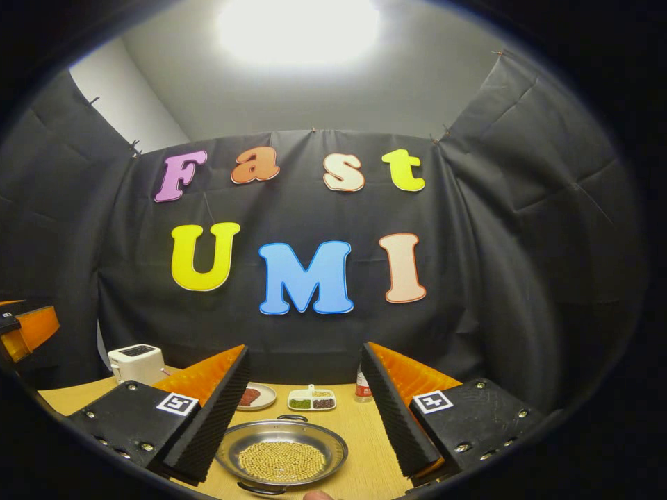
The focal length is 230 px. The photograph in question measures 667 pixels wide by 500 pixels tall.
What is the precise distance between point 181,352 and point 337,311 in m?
0.70

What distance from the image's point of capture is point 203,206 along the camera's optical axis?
87.5cm

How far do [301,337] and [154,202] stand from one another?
3.362ft

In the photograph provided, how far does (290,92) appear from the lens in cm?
171.7

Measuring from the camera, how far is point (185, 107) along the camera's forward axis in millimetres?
1608

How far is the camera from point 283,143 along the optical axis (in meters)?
1.01

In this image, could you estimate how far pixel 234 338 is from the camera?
0.74 meters

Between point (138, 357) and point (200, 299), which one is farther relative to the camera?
point (200, 299)

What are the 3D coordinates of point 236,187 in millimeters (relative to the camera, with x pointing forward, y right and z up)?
(919, -437, 334)

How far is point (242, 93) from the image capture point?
5.356ft

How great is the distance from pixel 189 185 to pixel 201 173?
0.305ft

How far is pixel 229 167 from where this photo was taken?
3.117ft

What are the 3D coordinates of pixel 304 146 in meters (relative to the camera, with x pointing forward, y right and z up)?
(1.016, -0.130, 0.596)

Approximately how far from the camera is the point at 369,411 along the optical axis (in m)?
0.52

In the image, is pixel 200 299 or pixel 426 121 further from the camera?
pixel 426 121

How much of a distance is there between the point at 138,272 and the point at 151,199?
435mm

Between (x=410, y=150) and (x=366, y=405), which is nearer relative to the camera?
(x=366, y=405)

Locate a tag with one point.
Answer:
(431,401)
